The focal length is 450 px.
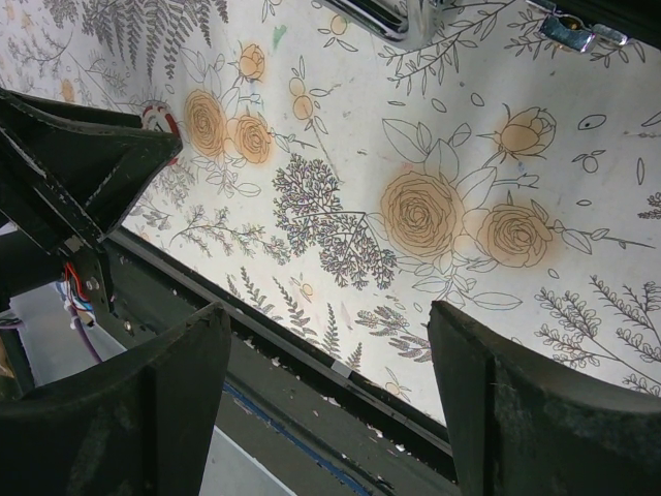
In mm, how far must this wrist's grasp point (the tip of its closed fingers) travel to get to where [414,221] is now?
72

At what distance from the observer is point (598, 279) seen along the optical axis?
0.161m

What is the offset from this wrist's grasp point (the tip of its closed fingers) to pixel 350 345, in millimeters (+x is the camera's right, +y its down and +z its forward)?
(12, 36, 107)

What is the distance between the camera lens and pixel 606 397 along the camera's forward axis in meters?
0.067

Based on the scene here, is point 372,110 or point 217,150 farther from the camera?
point 217,150

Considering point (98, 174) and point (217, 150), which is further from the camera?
point (217, 150)

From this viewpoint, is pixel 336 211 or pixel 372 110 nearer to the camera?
pixel 372 110

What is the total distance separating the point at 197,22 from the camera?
9.58 inches

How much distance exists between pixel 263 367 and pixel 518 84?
0.246 meters

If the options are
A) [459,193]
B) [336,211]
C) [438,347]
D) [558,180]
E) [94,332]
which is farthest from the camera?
[94,332]

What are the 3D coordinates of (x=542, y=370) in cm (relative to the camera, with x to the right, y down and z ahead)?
(4.0, 2.3, 8.4)

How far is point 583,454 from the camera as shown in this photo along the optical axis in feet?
0.188

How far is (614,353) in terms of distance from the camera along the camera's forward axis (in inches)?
6.55

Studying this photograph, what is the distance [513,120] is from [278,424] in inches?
10.54

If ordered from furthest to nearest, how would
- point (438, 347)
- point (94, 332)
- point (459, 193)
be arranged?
point (94, 332) > point (459, 193) > point (438, 347)

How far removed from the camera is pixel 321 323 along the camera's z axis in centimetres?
26.5

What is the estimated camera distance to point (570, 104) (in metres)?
0.148

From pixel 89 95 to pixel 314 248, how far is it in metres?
0.234

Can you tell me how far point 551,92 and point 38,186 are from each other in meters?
0.224

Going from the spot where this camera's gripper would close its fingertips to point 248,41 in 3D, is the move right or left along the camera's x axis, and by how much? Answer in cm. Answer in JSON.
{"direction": "left", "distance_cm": 4.1}

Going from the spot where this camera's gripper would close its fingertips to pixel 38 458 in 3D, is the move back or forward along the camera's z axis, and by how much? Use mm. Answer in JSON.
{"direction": "back", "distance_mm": 96}

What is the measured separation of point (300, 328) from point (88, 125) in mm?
162

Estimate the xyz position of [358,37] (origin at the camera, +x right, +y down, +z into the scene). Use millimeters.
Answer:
(12, -88, 187)

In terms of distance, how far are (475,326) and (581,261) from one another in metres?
0.075

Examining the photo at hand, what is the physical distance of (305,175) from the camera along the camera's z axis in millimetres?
233

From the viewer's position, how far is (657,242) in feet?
0.478

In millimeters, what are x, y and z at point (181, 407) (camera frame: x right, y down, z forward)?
(-34, 36, 100)
